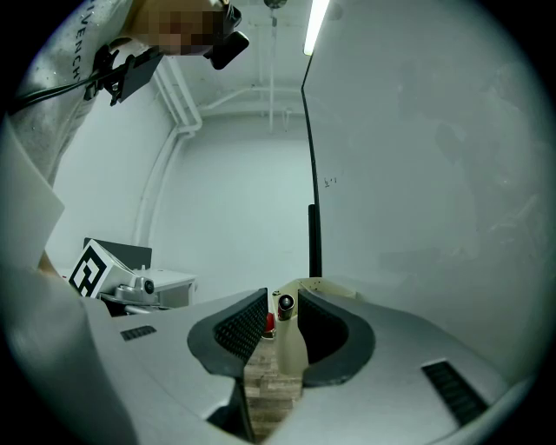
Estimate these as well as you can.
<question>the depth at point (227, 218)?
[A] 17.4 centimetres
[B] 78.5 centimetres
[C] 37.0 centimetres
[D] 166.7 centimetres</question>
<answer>[D]</answer>
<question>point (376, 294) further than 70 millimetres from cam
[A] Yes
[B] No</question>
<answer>[A]</answer>
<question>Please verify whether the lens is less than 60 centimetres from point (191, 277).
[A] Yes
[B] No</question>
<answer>[B]</answer>
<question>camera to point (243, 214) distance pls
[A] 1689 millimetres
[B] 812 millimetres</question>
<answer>[A]</answer>
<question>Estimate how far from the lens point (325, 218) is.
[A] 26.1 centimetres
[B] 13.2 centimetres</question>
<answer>[A]</answer>
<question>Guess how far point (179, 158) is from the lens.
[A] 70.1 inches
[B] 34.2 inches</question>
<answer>[A]</answer>
